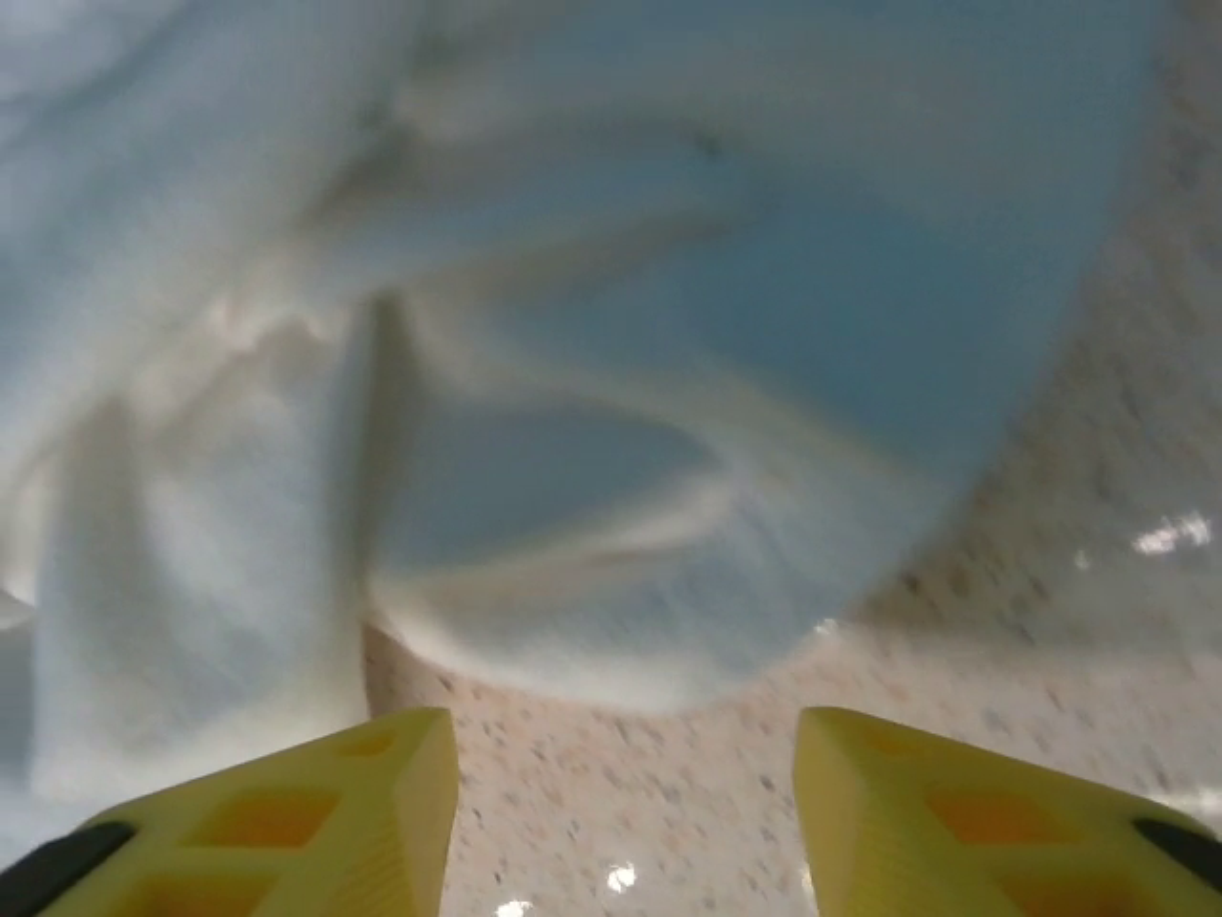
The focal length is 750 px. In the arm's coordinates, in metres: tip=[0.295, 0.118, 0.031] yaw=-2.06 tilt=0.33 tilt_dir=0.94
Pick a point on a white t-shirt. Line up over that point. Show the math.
White t-shirt: at (669, 344)
Spot straight below the gripper: (674, 635)
Offset right in the image ≈ -0.001 m
Offset up in the image ≈ 0.045 m
Image right, in the arm's axes = (cos(yaw), sin(yaw)) = (cos(-2.06), sin(-2.06)) = (-0.470, -0.883)
Image up, in the arm's axes = (-sin(yaw), cos(yaw)) = (0.883, -0.470)
Move = offset right × image right + offset up × image up = -0.001 × (-0.470, -0.883) + 0.045 × (0.883, -0.470) = (0.040, -0.020) m
Target = tip + move = (0.295, 0.118) + (0.040, -0.020) = (0.335, 0.098) m
Length of the move = √(0.040² + (-0.020)²) = 0.045 m
Lined up already (within 0.02 m)? 0.045 ≥ 0.02, so no
